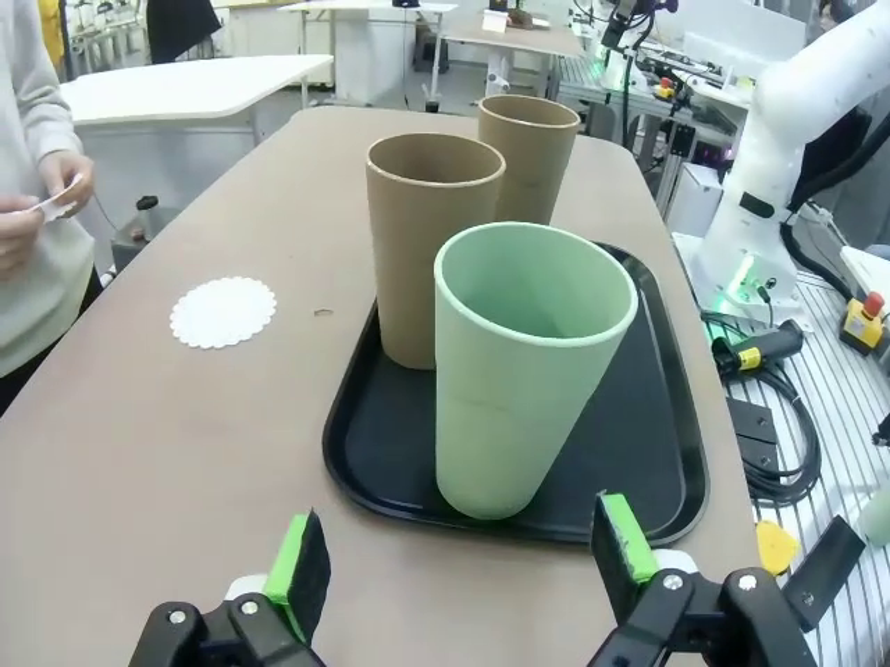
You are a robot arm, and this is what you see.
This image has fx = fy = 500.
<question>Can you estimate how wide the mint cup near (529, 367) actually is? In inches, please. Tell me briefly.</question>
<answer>Width-wise, the mint cup near (529, 367) comes in at 2.9 in.</answer>
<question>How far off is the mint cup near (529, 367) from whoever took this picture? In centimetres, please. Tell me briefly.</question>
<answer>In camera coordinates, the mint cup near (529, 367) has a depth of 18.6 cm.</answer>
